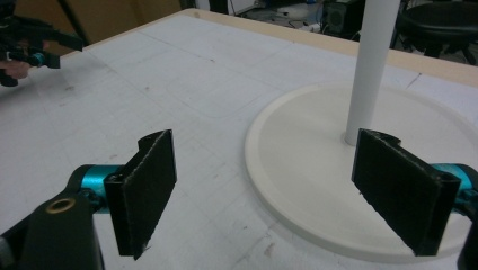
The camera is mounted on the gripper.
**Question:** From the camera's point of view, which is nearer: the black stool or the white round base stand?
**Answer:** white round base stand

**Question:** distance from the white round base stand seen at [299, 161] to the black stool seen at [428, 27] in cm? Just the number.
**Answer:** 96.9

